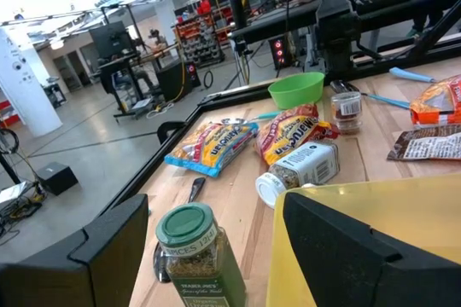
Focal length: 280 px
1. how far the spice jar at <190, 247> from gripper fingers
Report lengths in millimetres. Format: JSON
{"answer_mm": 101}
